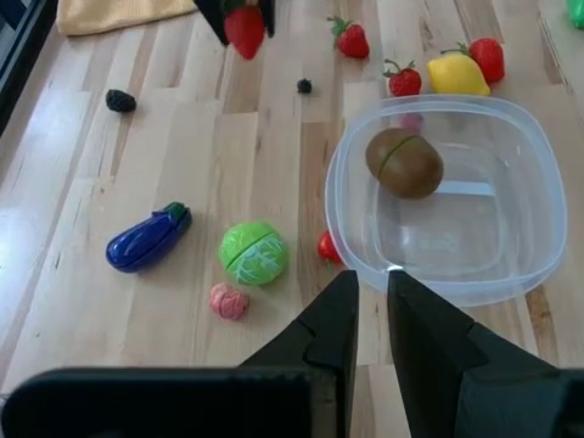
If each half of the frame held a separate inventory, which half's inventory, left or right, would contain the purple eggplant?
left
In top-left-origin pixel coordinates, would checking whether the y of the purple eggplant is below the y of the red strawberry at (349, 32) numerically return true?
no
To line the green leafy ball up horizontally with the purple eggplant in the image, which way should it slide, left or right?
left
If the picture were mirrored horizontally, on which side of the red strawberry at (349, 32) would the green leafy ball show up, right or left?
right
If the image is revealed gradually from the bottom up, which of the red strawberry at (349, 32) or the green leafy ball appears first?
the green leafy ball
